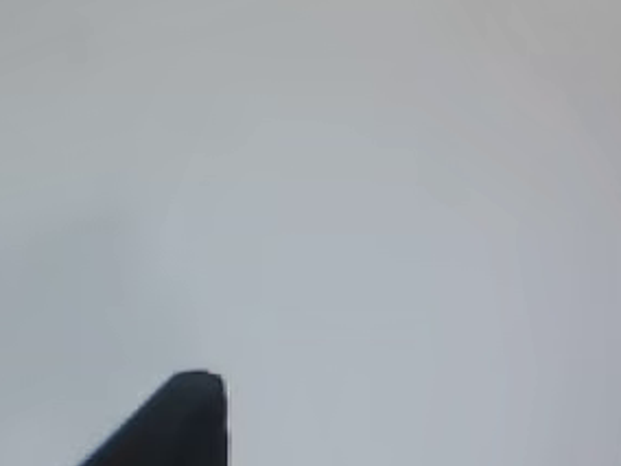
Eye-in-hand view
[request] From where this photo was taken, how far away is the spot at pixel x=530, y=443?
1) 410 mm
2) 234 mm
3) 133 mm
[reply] 1)
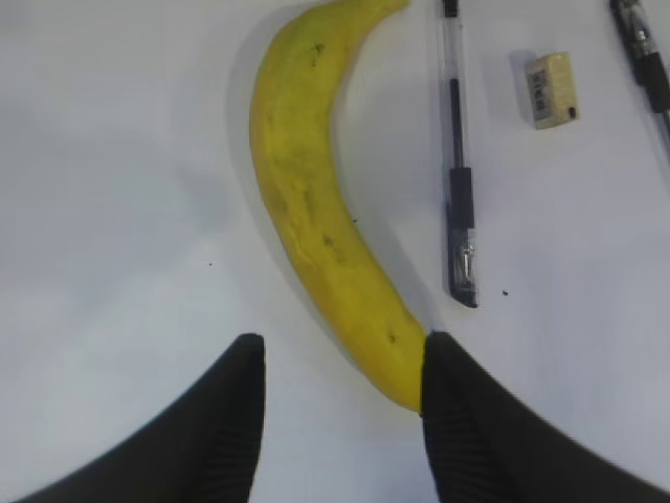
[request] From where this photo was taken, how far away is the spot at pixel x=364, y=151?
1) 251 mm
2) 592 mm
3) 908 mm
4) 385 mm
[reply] 1)
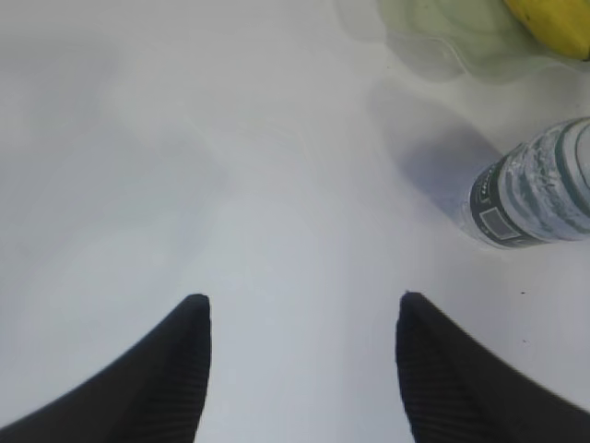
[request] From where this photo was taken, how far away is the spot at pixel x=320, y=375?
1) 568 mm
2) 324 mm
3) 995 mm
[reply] 2)
